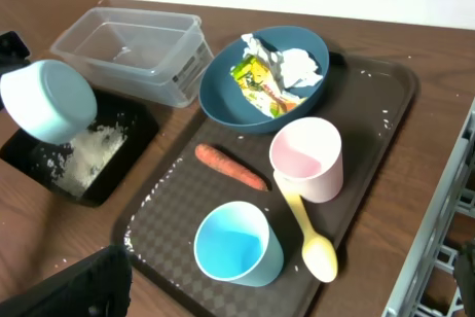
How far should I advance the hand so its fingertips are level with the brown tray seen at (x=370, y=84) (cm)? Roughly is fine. Roughly 40 centimeters.
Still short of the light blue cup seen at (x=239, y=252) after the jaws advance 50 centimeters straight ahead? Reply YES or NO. NO
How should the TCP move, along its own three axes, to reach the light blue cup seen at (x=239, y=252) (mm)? You'd move 53 millimeters to the left, 183 millimeters down and 212 millimeters forward.
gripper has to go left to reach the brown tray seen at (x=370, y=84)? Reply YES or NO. NO
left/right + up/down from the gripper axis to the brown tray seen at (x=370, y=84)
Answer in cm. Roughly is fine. The sideways and vertical offset from the gripper's axis to the brown tray seen at (x=370, y=84) is 12 centimeters to the right and 4 centimeters down.
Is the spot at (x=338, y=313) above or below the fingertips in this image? In the image, the spot at (x=338, y=313) is below the fingertips.
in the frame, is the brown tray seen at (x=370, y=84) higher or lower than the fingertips The brown tray seen at (x=370, y=84) is higher in the frame.
